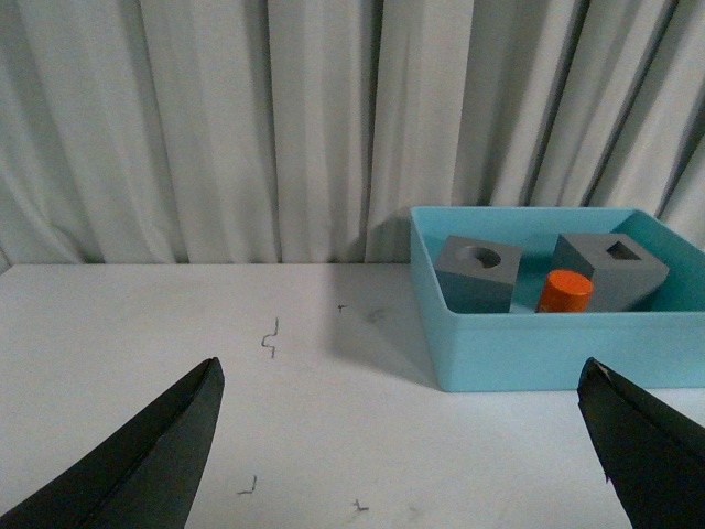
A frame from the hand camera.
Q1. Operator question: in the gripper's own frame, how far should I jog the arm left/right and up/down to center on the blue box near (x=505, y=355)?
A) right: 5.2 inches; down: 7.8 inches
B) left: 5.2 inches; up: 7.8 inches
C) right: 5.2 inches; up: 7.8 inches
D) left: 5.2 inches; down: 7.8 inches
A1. A) right: 5.2 inches; down: 7.8 inches

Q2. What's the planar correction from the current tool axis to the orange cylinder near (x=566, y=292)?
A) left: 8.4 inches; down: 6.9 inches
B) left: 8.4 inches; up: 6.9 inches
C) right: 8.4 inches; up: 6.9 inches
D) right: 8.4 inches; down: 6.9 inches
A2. D) right: 8.4 inches; down: 6.9 inches

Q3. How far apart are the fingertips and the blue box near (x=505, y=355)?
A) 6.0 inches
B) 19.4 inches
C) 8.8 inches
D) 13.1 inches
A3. D) 13.1 inches

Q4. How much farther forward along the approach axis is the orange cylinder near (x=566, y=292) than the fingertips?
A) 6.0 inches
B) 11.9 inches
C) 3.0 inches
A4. B) 11.9 inches

